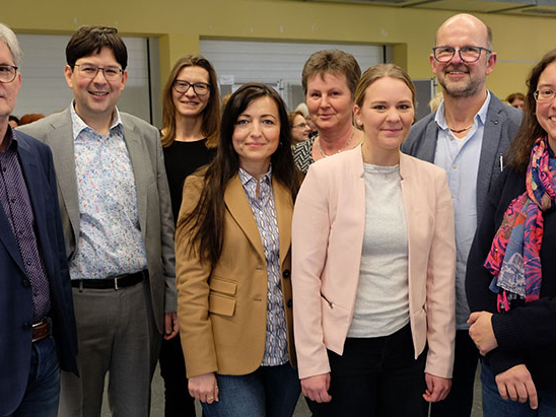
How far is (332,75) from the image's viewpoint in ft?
8.59

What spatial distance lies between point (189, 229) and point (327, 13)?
7.35 m

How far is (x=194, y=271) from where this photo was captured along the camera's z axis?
2070mm

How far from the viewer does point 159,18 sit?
7.63 meters

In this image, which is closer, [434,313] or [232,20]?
[434,313]

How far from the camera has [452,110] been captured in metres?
2.51

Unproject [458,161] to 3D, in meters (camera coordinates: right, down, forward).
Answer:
(0.67, -0.17, 2.42)

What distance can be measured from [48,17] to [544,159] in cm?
635

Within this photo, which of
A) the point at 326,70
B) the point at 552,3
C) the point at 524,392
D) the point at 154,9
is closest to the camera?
the point at 524,392

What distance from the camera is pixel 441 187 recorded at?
2.09 meters

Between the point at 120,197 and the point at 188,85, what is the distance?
0.72m

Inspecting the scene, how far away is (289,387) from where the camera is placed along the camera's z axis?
7.08 ft

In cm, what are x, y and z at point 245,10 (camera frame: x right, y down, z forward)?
(-42, -252, 823)

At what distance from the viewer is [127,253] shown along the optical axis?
2335mm

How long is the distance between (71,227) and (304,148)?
3.63ft

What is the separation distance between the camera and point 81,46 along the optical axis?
2322 mm

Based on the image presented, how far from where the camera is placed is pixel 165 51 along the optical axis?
7.75 m

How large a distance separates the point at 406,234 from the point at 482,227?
25 cm

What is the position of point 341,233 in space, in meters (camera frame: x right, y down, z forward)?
(0.19, 0.08, 1.98)

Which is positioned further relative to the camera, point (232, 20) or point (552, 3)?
point (552, 3)

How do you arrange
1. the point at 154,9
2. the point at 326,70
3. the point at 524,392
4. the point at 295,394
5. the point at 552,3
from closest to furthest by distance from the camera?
the point at 524,392
the point at 295,394
the point at 326,70
the point at 154,9
the point at 552,3

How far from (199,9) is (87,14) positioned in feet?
4.50
